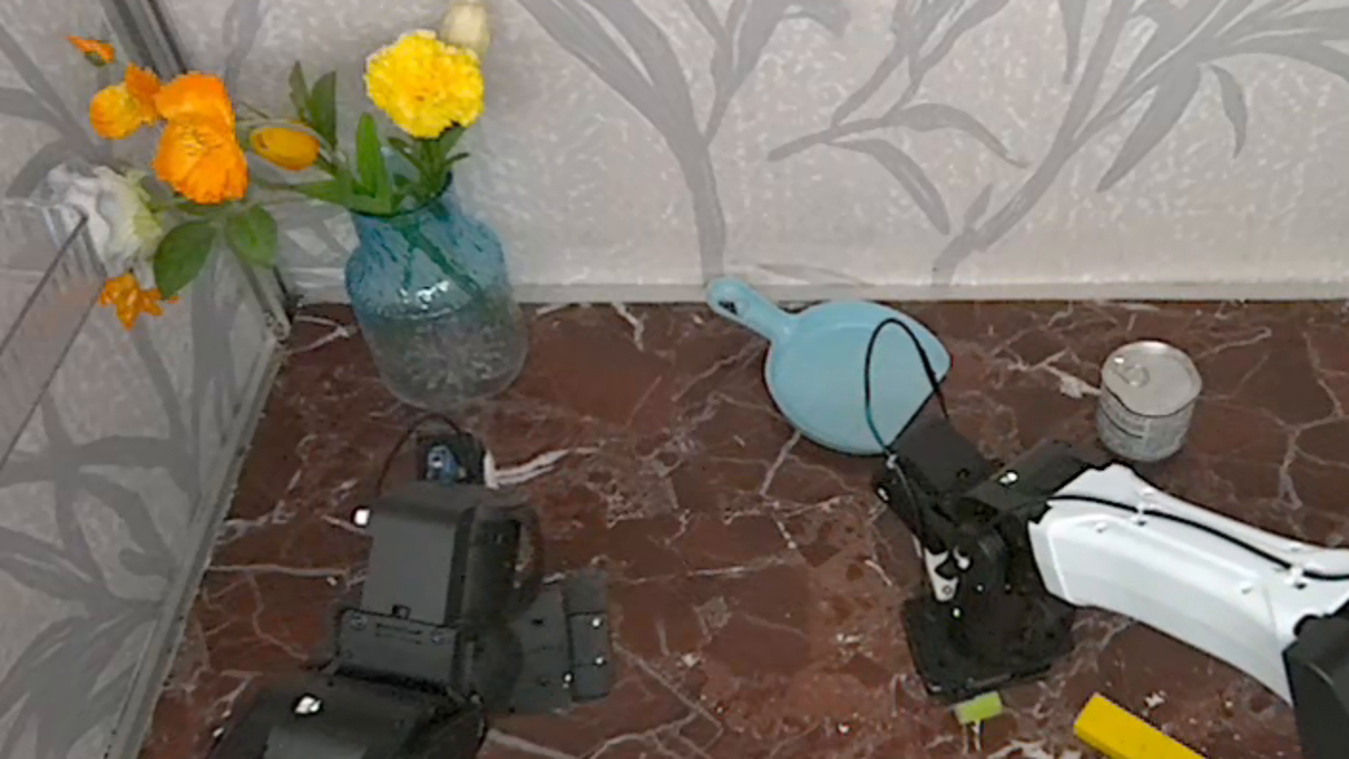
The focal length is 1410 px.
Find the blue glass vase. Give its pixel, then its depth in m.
(437, 301), 1.074 m
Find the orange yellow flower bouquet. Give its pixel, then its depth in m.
(215, 180), 0.809 m
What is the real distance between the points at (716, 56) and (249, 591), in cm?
53.6
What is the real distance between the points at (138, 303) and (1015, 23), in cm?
65.0
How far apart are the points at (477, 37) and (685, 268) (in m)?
0.303
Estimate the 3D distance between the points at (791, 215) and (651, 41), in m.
0.204
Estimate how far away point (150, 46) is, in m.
1.035
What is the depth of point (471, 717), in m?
0.589
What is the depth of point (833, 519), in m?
1.091
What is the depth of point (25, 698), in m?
0.930
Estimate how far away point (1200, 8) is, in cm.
107.0
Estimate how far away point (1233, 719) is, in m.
0.979
